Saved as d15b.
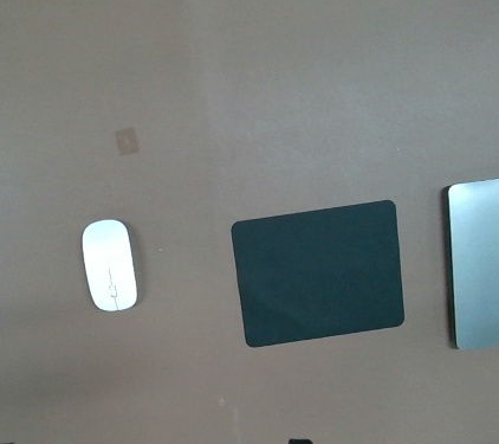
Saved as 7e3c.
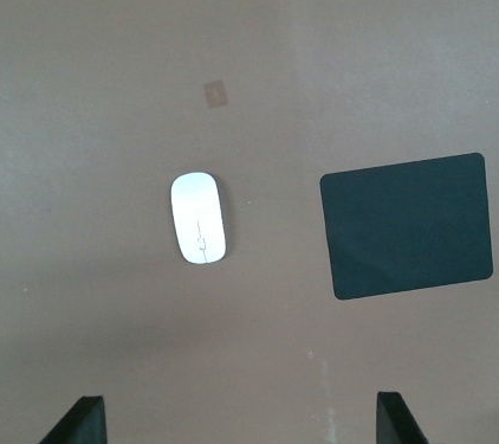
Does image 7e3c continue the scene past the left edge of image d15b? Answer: yes
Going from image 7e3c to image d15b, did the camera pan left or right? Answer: right
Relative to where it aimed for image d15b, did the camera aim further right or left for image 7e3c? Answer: left
